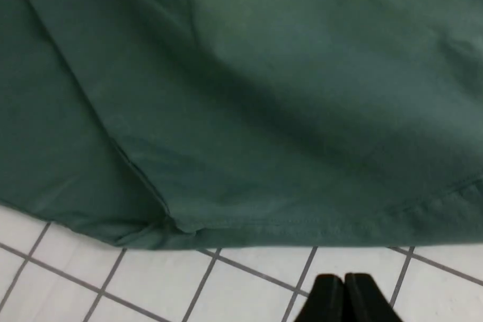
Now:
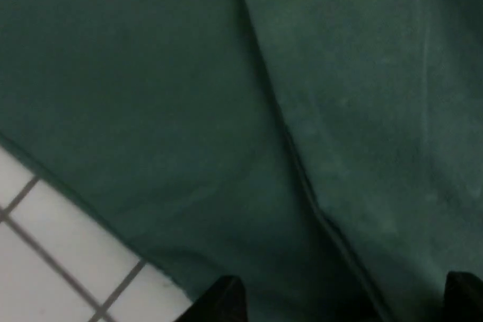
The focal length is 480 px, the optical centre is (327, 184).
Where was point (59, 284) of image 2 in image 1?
[0, 252]
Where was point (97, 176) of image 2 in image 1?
[12, 187]
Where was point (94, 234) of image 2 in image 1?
[16, 221]
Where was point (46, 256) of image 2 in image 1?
out of view
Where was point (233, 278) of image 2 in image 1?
on the gripper
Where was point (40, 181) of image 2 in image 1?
out of view
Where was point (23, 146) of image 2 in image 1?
out of view
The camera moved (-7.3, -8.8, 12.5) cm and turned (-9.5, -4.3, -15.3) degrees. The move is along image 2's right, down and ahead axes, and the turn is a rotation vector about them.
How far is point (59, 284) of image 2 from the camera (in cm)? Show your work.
In image 1: (0, 252)
Lens distortion: small
Corrected for the turn = (0, 252) rotated by (9.5, 4.3, 15.3) degrees = (53, 91)
Shift in y = 91 − 284 = -193 px
Pixels from centre = 91 − 184 = -93 px
Depth = (focal length × move down − pixels from centre × move ahead) / shift = (480 × (-8.8) − (-93) × 12.5) / (-193) = (-4224 − (-1162.5)) / (-193) = -3061.5 / (-193) = 15.9 cm
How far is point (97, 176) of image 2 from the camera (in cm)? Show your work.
In image 1: (12, 187)
Lens distortion: small
Corrected for the turn = (12, 187) rotated by (9.5, 4.3, 15.3) degrees = (74, 32)
Shift in y = 32 − 176 = -144 px
Pixels from centre = 32 − 184 = -152 px
Depth = (focal length × move down − pixels from centre × move ahead) / shift = (480 × (-8.8) − (-152) × 12.5) / (-144) = (-4224 − (-1900)) / (-144) = -2324 / (-144) = 16.1 cm
